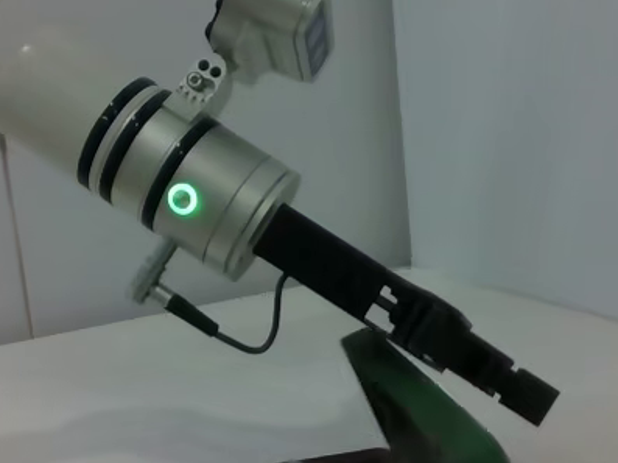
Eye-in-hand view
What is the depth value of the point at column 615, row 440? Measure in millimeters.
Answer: 531 mm
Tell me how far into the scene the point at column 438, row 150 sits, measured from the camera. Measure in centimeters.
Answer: 90.1 cm
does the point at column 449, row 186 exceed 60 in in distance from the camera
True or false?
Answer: False
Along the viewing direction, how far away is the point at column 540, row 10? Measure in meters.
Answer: 0.744 m
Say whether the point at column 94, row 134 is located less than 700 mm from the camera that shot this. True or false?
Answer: True
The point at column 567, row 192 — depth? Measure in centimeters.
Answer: 75.6 cm
